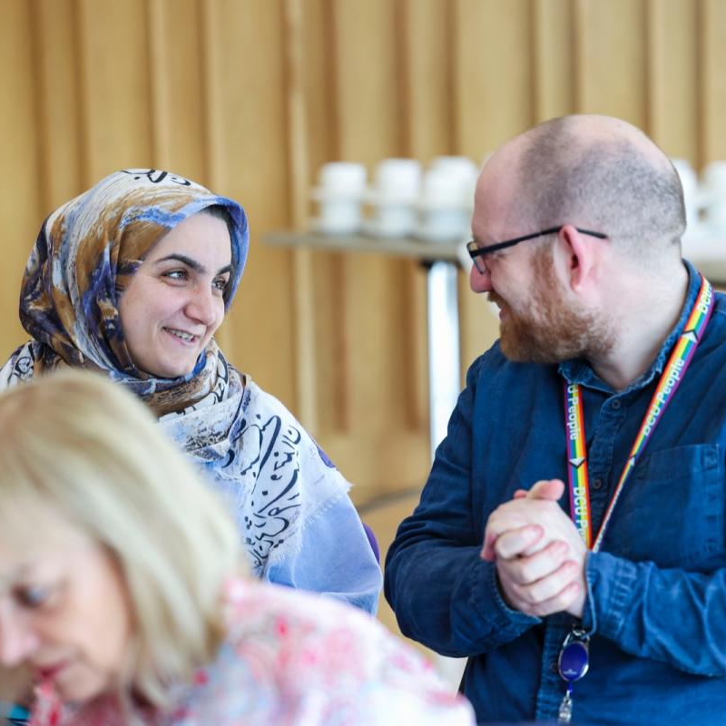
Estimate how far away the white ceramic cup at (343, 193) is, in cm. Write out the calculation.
Endpoints: (339, 161), (339, 234)
Actual size ≈ 25.6 cm
Apparent size = 234 − 161 = 73 px
Focal length ≈ 2820 px
Distance from the camera = focal length × actual size ÷ apparent size = 2820 × 25.6 ÷ 73 = 988.9 cm
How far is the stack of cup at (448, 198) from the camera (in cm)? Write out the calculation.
Endpoints: (454, 156), (440, 241)
Actual size ≈ 28.7 cm
Apparent size = √((454 − 440)² + (241 − 156)²) = 86 px
Distance from the camera = focal length × actual size ÷ apparent size = 2820 × 28.7 ÷ 86 = 941.1 cm
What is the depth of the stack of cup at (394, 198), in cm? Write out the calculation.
Endpoints: (400, 158), (391, 237)
Actual size ≈ 27.0 cm
Apparent size = √((400 − 391)² + (237 − 158)²) = 80 px
Distance from the camera = focal length × actual size ÷ apparent size = 2820 × 27.0 ÷ 80 = 951.8 cm
